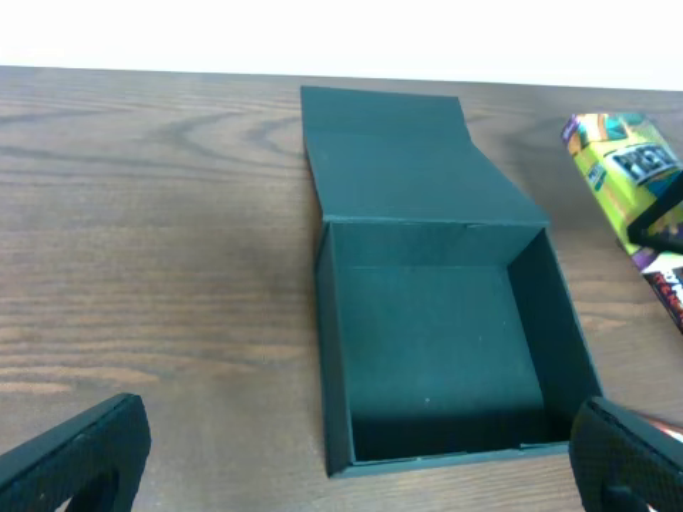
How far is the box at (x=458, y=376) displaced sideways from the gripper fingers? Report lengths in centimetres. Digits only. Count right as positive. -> +9.0
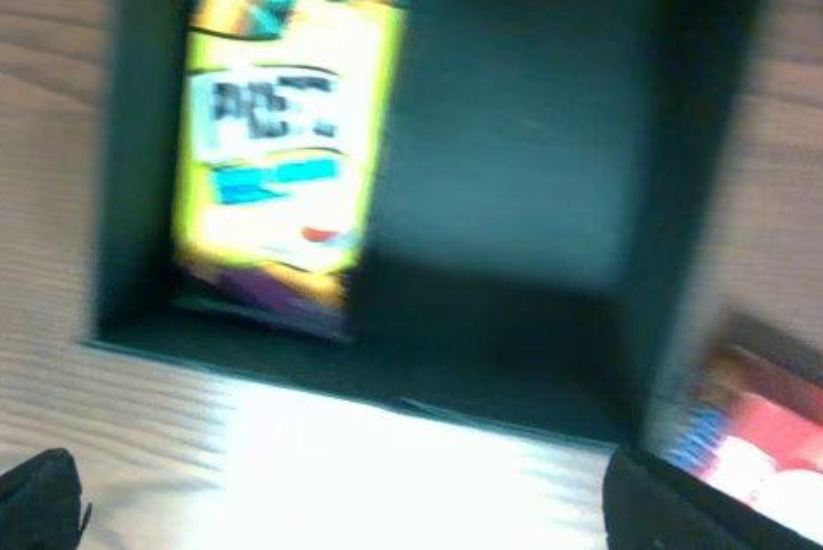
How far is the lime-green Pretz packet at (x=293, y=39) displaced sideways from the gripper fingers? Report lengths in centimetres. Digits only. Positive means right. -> -1.6
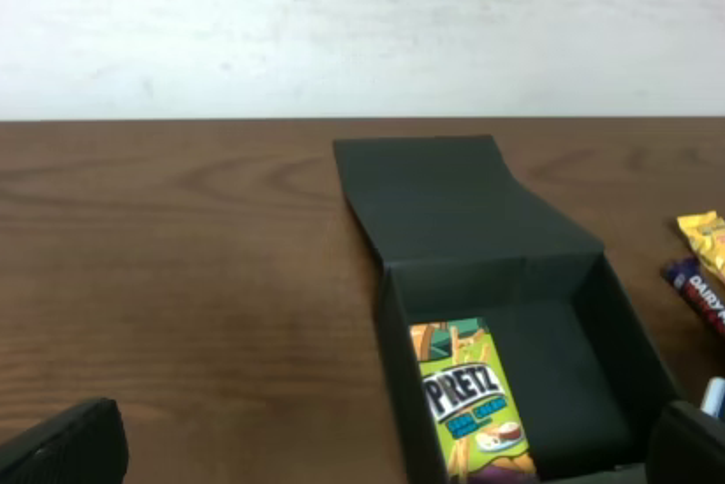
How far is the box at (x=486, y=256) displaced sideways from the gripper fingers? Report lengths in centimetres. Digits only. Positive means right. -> +8.8
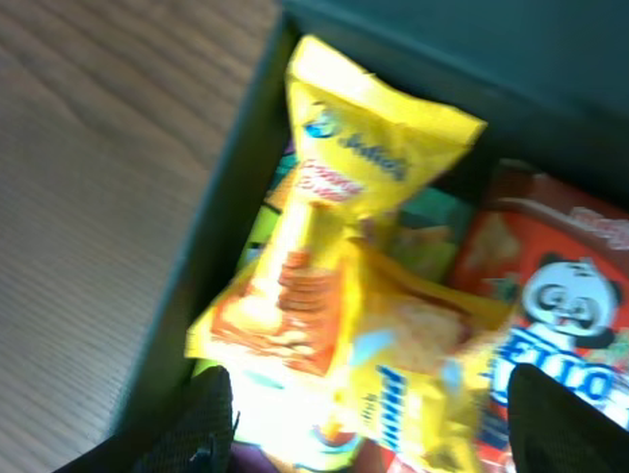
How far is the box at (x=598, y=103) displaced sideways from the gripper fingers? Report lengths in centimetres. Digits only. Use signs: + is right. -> +6.3
